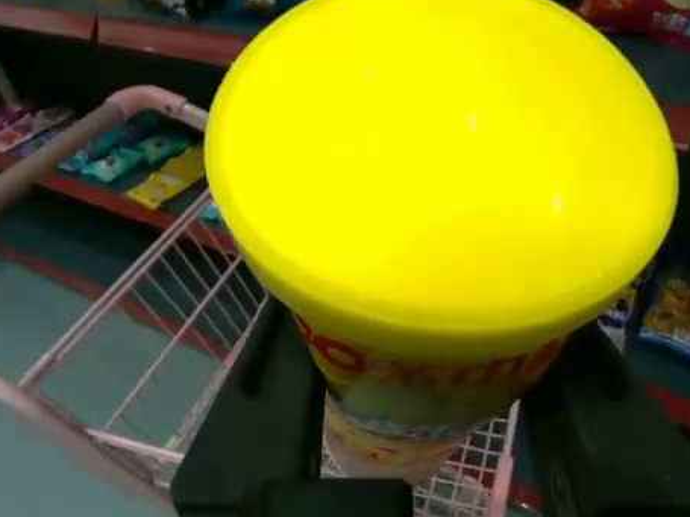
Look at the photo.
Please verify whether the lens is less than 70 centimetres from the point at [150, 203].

no

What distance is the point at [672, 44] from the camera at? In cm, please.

about 55.2 centimetres

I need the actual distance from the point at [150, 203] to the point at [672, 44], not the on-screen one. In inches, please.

about 39.5 inches

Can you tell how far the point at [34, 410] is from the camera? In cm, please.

about 42.1 centimetres

